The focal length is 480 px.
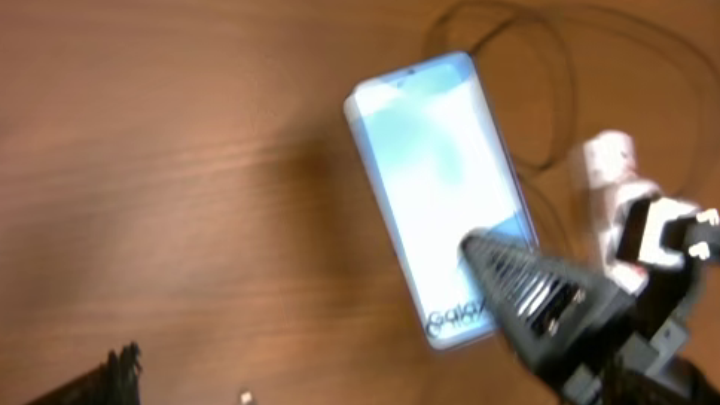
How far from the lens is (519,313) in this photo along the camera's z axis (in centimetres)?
25.2

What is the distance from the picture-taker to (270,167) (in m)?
0.385

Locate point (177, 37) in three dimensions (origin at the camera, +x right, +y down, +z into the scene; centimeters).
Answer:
(-13.5, -12.2, 36.4)

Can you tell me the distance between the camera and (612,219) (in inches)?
20.50

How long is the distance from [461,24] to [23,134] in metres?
0.390

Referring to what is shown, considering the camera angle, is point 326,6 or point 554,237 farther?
point 554,237

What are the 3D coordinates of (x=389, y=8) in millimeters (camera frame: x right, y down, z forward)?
(27, -180, 453)

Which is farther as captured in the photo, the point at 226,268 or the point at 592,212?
the point at 592,212

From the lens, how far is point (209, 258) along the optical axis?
35.5 centimetres

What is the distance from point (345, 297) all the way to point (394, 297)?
0.047m

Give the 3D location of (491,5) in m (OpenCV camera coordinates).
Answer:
(0.140, -0.209, 0.513)

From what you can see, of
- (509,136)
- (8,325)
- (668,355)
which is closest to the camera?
(668,355)

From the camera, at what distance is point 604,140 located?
53.2 centimetres

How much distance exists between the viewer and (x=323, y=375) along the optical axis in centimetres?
38.4

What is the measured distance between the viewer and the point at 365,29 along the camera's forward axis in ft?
1.442

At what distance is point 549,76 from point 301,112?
0.305m

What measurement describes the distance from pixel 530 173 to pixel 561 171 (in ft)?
0.162

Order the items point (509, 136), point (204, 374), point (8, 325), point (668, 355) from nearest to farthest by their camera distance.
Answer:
point (668, 355) < point (8, 325) < point (204, 374) < point (509, 136)

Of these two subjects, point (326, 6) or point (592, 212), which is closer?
point (326, 6)

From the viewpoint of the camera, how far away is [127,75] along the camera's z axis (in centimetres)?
34.6

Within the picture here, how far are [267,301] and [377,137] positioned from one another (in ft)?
0.558

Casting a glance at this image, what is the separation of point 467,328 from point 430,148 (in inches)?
4.15

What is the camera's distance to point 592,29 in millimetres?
586
